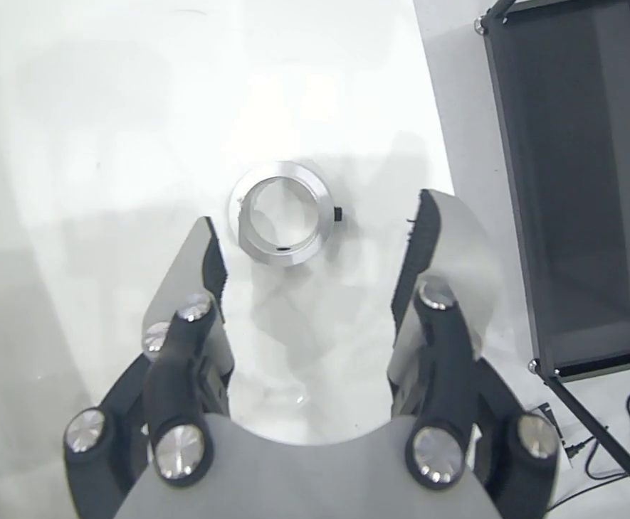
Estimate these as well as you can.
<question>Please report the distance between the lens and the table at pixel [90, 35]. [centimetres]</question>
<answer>Roughly 14.5 cm</answer>
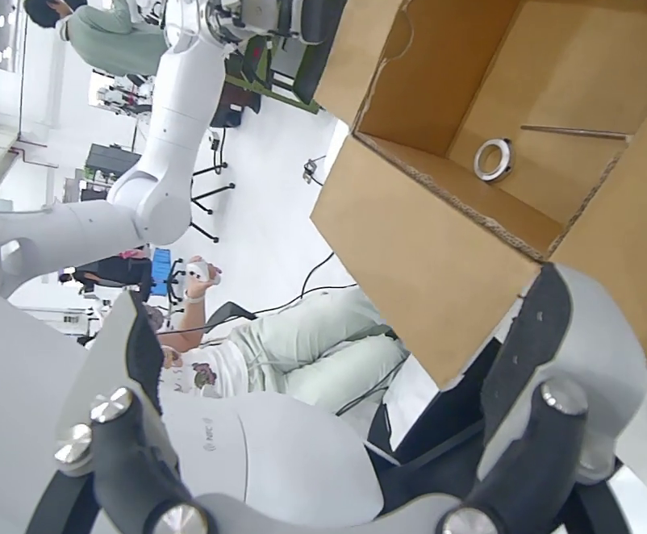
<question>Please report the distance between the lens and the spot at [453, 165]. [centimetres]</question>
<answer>Roughly 49.0 cm</answer>
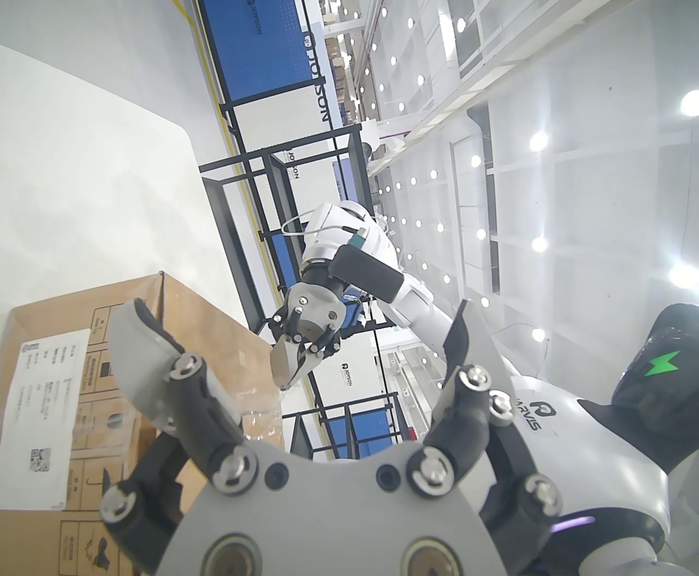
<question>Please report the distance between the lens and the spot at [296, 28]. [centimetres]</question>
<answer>Roughly 239.9 cm</answer>
